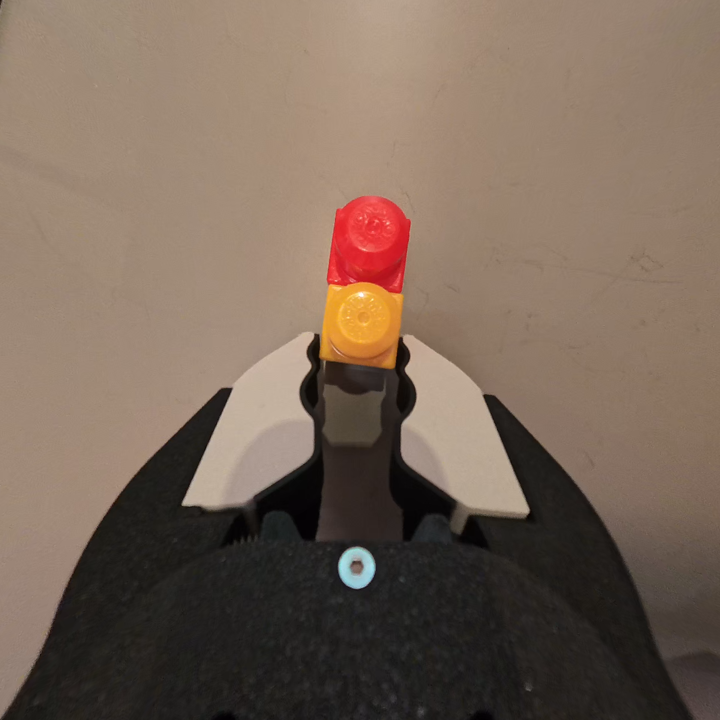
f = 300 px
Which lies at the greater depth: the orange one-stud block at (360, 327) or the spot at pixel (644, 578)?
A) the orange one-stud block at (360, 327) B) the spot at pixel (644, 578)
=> B)
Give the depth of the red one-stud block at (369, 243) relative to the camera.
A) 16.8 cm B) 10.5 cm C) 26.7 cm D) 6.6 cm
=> B)
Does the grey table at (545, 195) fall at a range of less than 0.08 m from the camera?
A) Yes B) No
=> B)
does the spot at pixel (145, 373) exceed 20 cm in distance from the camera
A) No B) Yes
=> A)
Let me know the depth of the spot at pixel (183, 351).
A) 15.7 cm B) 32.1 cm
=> A)
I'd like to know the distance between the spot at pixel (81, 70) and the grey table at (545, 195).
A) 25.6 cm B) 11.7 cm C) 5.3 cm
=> A)
